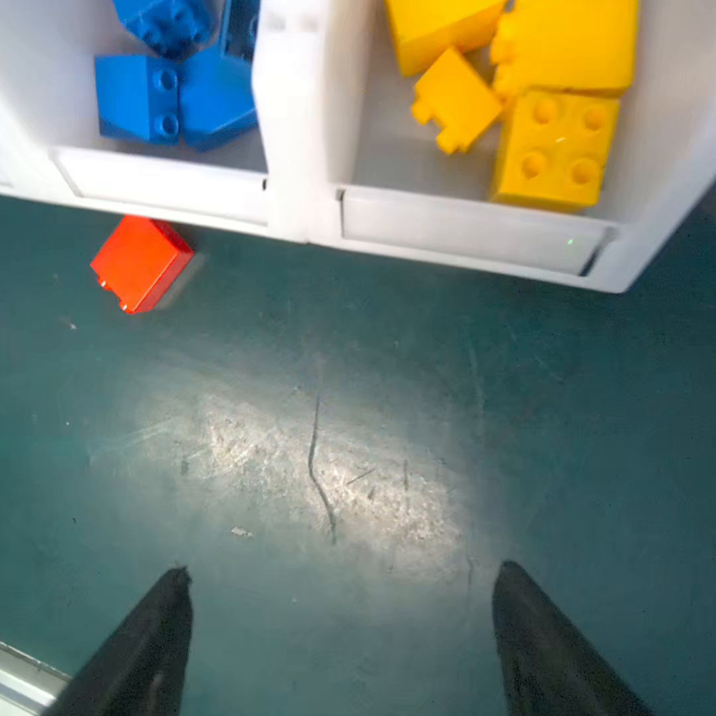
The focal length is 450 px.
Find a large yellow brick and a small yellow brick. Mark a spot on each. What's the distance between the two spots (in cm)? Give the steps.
Large yellow brick: at (566, 32), depth ≈ 15.3 cm
Small yellow brick: at (455, 96), depth ≈ 17.7 cm
Gap in the image plane ≈ 3.2 cm
Depth gap = 17.7 − 15.3 = 2.4 cm
Total distance = √(gap in the image plane² + depth gap²) = √(3.2² + 2.4²) = 4.0 cm
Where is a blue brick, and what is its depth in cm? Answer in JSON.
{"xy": [136, 82], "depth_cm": 18.9}
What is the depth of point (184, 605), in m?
0.092
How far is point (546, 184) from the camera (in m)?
0.154
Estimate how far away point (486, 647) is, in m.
0.220
